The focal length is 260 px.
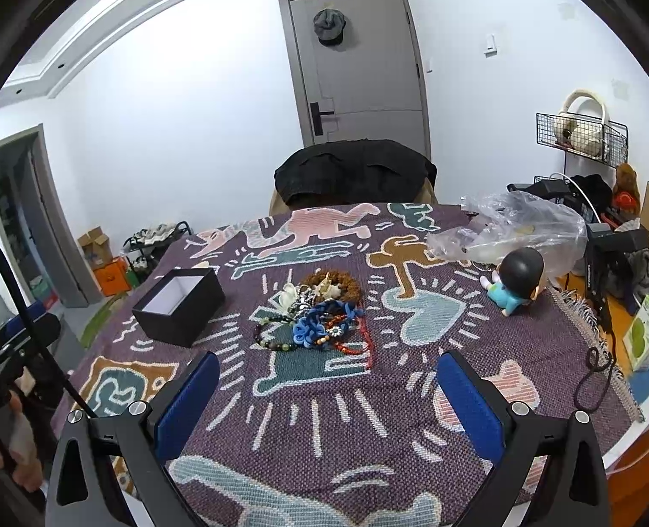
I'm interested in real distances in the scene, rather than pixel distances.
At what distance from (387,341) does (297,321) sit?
116 millimetres

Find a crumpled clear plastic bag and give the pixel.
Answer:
(514, 227)

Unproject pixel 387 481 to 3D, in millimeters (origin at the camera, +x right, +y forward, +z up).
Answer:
(50, 148, -171)

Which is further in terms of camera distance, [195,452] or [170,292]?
[170,292]

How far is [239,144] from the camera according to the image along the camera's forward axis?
162.9 cm

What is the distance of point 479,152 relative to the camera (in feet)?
3.44

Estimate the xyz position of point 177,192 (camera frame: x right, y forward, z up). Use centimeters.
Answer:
(-115.0, 176.4, 56.8)

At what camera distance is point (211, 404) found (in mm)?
234

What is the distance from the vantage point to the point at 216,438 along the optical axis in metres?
0.20

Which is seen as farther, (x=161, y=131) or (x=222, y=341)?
(x=161, y=131)

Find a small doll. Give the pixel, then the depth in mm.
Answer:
(514, 283), 247 mm

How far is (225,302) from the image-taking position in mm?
399

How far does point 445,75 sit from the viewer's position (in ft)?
3.62

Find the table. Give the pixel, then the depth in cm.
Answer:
(365, 431), 19.4 cm

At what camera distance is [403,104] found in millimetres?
1494

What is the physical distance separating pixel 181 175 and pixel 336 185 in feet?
5.00

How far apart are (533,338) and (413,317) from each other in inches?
6.32

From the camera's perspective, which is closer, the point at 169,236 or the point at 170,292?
the point at 170,292

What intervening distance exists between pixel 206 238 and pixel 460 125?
1358 millimetres

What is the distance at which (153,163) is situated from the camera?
5.329 feet
